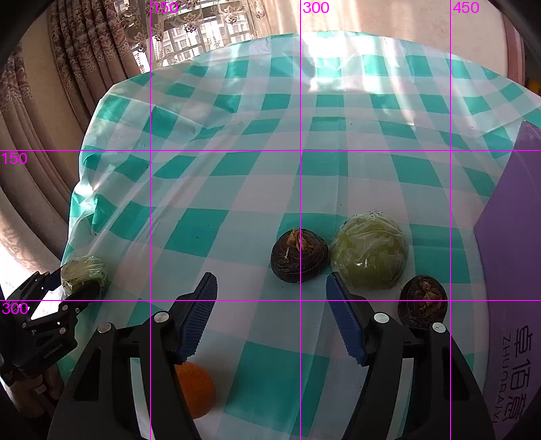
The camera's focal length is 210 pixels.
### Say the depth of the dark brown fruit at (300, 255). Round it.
I'd estimate 5 in.

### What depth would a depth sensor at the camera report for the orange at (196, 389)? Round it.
Somewhere near 3 in.

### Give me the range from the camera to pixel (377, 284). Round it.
4 in from the camera.

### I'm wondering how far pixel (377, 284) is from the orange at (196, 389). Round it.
My estimate is 5 in.

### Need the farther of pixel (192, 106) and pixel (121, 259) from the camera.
Pixel (192, 106).

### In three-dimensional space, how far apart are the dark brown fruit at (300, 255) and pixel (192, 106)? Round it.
~15 in

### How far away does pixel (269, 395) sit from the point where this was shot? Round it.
About 4 in from the camera.

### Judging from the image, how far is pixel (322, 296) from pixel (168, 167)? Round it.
approx 12 in

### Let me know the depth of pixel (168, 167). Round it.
That's 12 in.

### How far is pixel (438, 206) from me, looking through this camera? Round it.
I'd estimate 6 in.

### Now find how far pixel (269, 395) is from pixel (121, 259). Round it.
Estimated: 8 in.

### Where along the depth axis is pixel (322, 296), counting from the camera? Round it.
5 in, roughly.

